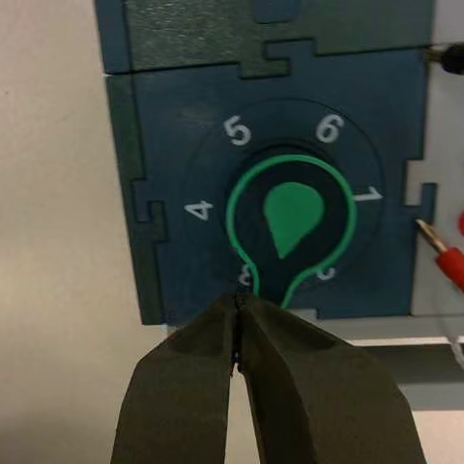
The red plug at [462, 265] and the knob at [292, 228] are 5.8 centimetres apart.
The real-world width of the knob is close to 4.1 centimetres.
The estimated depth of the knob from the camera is 13.3 centimetres.
